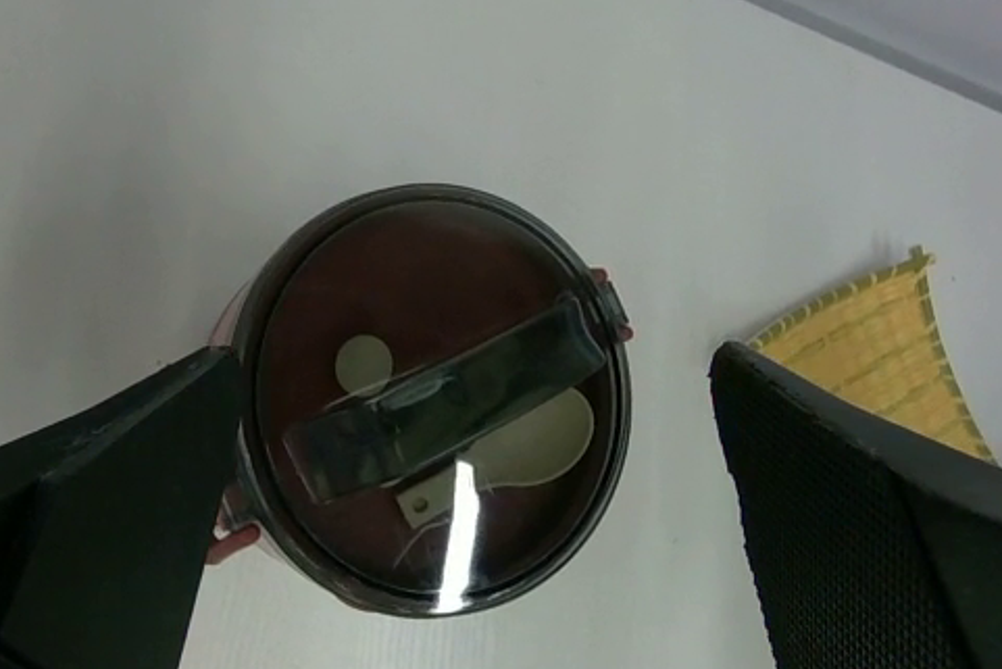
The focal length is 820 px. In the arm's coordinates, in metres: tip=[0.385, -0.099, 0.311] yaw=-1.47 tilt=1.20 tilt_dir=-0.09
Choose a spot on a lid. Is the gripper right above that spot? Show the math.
Lid: pixel (438, 430)
Where the gripper would land: (327, 413)
Offset right in the picture ~ 0.033 m
Offset up in the picture ~ -0.004 m
Picture right, in the arm's axes = (cos(yaw), sin(yaw)) = (cos(-1.47), sin(-1.47)) = (0.101, -0.995)
Picture up, in the arm's axes = (-sin(yaw), cos(yaw)) = (0.995, 0.101)
Move = offset right * picture right + offset up * picture up = 0.033 * (0.101, -0.995) + (-0.004) * (0.995, 0.101) = (-0.001, -0.033) m
Target = tip + move = (0.385, -0.099) + (-0.001, -0.033) = (0.384, -0.132) m
Length of the move = sqrt((-0.001)**2 + (-0.033)**2) = 0.033 m
Lined up (within 0.02 m)? 0.033 >= 0.02, so no
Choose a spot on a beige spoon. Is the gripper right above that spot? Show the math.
Beige spoon: pixel (534, 447)
Where the gripper would land: (327, 413)
Offset right in the picture ~ 0.078 m
Offset up in the picture ~ -0.008 m
Picture right, in the arm's axes = (cos(yaw), sin(yaw)) = (cos(-1.47), sin(-1.47)) = (0.101, -0.995)
Picture up, in the arm's axes = (-sin(yaw), cos(yaw)) = (0.995, 0.101)
Move = offset right * picture right + offset up * picture up = 0.078 * (0.101, -0.995) + (-0.008) * (0.995, 0.101) = (0.000, -0.078) m
Target = tip + move = (0.385, -0.099) + (0.000, -0.078) = (0.385, -0.177) m
Length of the move = sqrt(0.000**2 + (-0.078)**2) = 0.078 m
Lined up (within 0.02 m)? 0.078 >= 0.02, so no
